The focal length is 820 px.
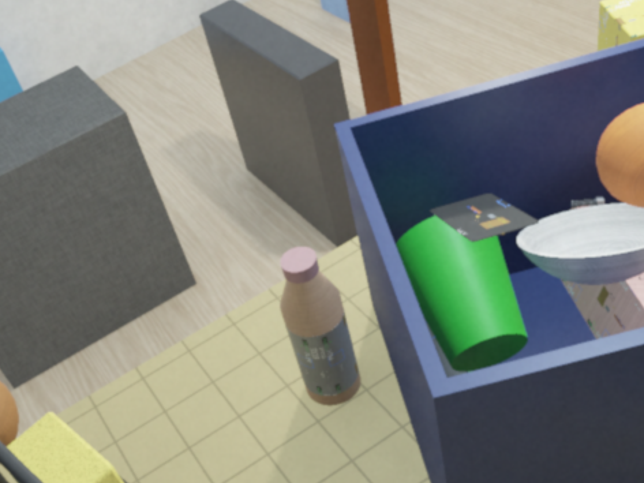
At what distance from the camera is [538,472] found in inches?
20.98

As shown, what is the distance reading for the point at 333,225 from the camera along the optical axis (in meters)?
2.10

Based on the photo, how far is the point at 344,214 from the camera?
210.2cm

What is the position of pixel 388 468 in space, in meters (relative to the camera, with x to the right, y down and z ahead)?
(0.056, 0.193, 0.689)

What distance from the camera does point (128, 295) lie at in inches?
80.57

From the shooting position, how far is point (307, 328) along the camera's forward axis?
68.0 cm

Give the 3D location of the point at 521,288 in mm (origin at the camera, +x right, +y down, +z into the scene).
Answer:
(195, 46, 810)

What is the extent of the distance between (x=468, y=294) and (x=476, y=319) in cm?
2.2

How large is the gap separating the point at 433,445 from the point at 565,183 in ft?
1.06

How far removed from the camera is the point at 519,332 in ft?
2.09

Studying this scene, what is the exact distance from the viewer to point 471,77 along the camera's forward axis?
8.676 ft

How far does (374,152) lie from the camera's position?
704 millimetres

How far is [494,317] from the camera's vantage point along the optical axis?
634 mm

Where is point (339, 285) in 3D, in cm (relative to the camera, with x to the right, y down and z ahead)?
(1.8, 4.7, 86.7)
